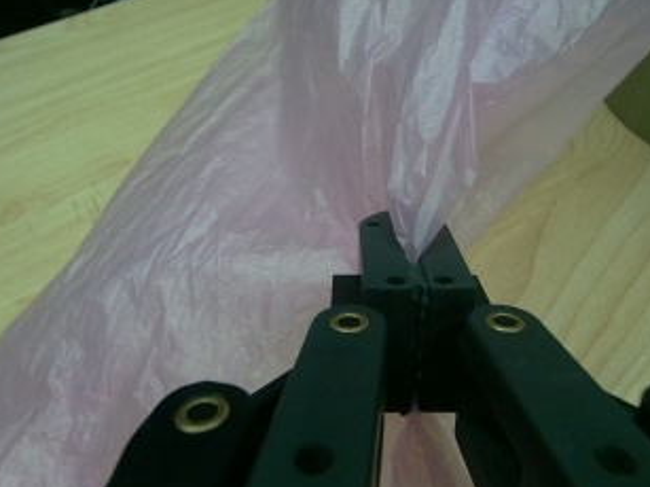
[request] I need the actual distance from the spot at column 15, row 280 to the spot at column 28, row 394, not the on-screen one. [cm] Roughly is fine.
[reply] 6
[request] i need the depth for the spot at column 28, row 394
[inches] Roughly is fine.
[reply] 7
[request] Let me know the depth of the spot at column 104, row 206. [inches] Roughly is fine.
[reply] 9
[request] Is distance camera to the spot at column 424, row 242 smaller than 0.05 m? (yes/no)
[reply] No.
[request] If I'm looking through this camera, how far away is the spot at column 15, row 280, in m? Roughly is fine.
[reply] 0.21
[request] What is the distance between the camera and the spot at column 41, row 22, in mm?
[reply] 1391
